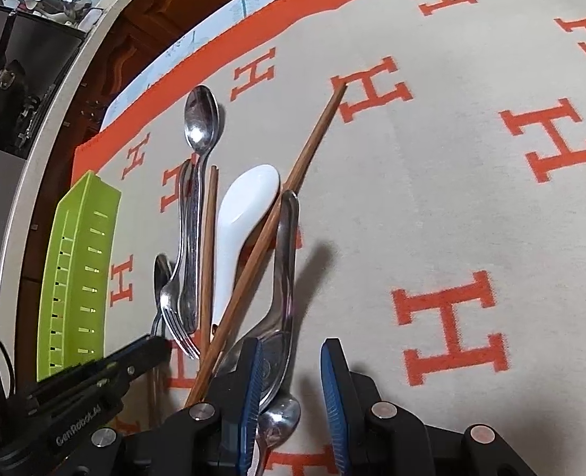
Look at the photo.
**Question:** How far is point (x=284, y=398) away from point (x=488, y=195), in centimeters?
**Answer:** ~14.3 centimeters

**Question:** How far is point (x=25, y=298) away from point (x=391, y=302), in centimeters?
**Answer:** ~55.5 centimeters

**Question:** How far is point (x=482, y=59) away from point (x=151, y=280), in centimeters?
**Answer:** ~29.0 centimeters

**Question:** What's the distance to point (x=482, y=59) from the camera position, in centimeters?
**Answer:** 15.1 centimeters, roughly.

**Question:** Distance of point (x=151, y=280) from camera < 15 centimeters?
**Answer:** no

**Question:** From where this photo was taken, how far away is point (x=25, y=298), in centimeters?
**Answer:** I'd say 39.8 centimeters.

